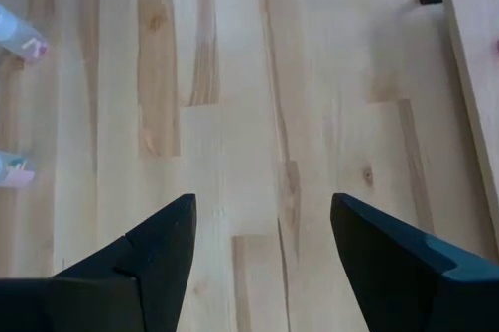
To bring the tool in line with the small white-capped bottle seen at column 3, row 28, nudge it left.
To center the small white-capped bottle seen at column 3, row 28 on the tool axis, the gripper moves 24.0 cm to the left and 6.6 cm up.
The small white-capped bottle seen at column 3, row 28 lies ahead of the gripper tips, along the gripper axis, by 23.2 cm.
